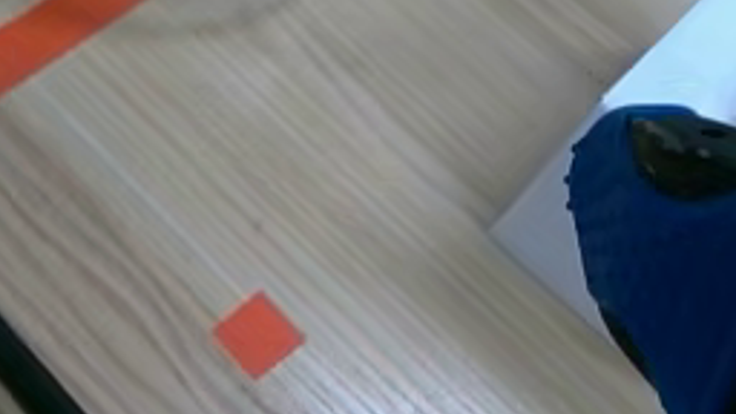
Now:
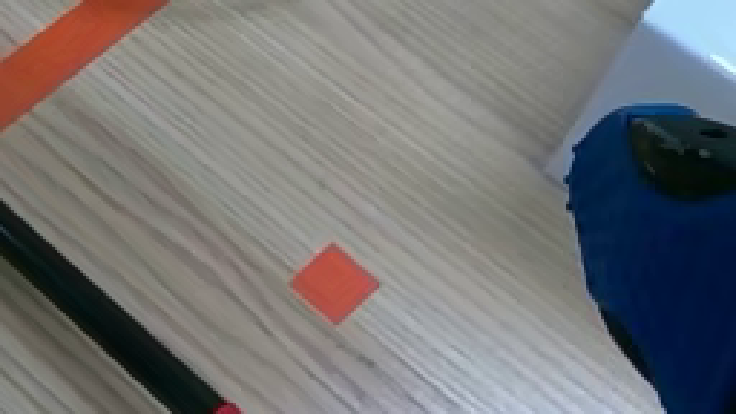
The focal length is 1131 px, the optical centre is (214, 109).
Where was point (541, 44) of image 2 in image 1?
[504, 96]
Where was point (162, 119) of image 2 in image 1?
[100, 143]
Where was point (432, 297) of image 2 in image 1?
[357, 359]
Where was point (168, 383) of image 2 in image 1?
out of view
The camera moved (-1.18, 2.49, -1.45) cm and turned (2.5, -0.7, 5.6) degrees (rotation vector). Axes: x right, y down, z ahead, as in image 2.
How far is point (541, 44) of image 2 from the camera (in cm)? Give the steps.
In image 1: (504, 96)
Lens distortion: small
Corrected for the turn = (504, 96) rotated by (-2.5, 0.7, -5.6) degrees = (518, 116)
Disparity in y = 116 - 44 = 72 px
Pixels from centre = 116 - 109 = 7 px
Depth = (focal length * move down - pixels from centre * move ahead) / disparity = (1131 * 2.49 - 7 * (-1.45)) / 72 = (2816.19 - (-10.15)) / 72 = 2826.34 / 72 = 39.3 cm
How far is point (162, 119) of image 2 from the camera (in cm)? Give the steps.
In image 1: (100, 143)
Lens distortion: small
Corrected for the turn = (100, 143) rotated by (-2.5, 0.7, -5.6) degrees = (120, 203)
Disparity in y = 203 - 119 = 84 px
Pixels from centre = 203 - 109 = 94 px
Depth = (focal length * move down - pixels from centre * move ahead) / disparity = (1131 * 2.49 - 94 * (-1.45)) / 84 = (2816.19 - (-136.3)) / 84 = 2952.49 / 84 = 35.1 cm
